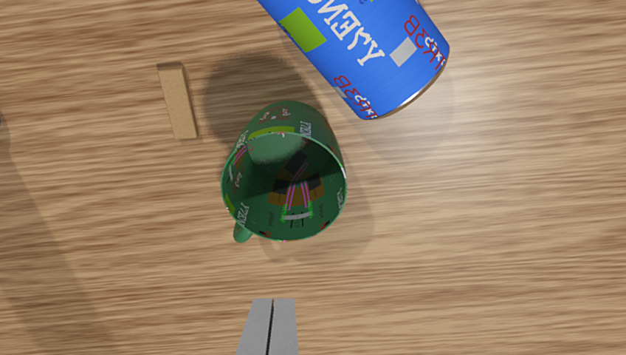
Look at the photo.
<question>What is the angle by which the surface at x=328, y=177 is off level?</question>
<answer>82°.</answer>
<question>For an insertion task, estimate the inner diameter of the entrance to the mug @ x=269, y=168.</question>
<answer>8.2 cm.</answer>
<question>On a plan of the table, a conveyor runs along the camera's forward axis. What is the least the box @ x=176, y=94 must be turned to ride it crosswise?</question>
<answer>85°.</answer>
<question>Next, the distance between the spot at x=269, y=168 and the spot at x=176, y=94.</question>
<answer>9.2 cm.</answer>
